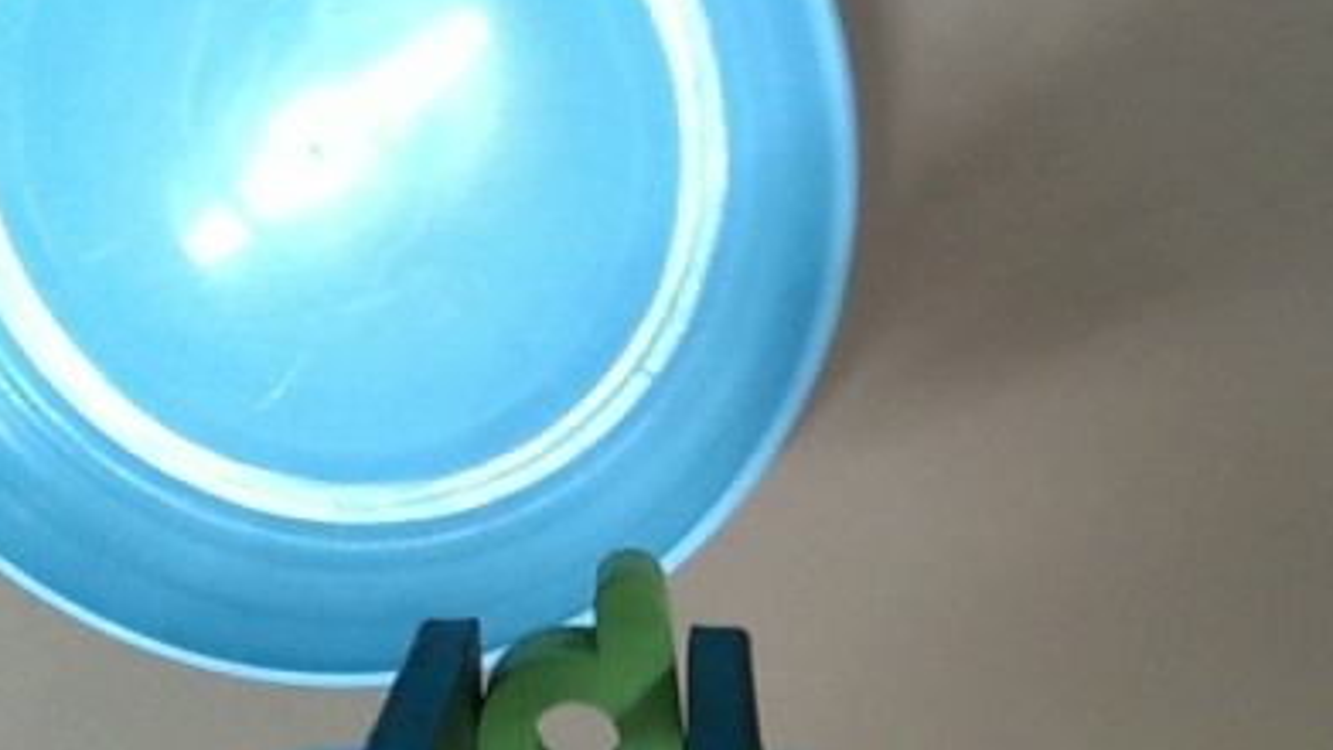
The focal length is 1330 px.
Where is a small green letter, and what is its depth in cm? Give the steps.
Location: (618, 663)
Opposite edges: (486, 706), (676, 689)
Apparent span = √((676 − 486)² + (706 − 689)²) = 191 px
True span ≈ 2.2 cm
Depth = focal length × true span ÷ apparent span = 1330 × 2.2 ÷ 191 = 15.3 cm
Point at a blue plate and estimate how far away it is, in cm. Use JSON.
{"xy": [298, 117], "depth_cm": 24.6}
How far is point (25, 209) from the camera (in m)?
0.26
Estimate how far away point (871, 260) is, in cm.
24.3
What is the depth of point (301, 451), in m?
0.26
